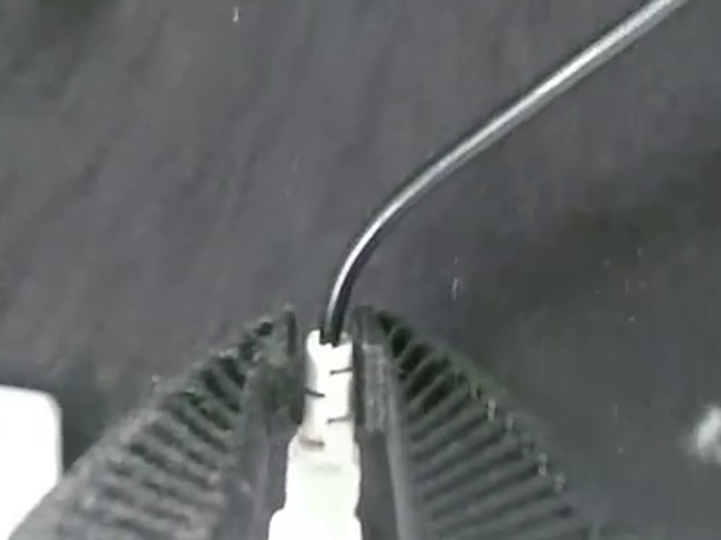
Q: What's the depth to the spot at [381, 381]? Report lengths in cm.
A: Approximately 11.4 cm.
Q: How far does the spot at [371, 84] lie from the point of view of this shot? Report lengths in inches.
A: It's about 5.7 in away.
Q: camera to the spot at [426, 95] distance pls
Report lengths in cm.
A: It's 14.4 cm away.
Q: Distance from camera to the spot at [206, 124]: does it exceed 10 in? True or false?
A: False.
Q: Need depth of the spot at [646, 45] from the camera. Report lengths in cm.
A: Somewhere near 14.2 cm.
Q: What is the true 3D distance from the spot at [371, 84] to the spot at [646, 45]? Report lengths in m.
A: 0.049 m
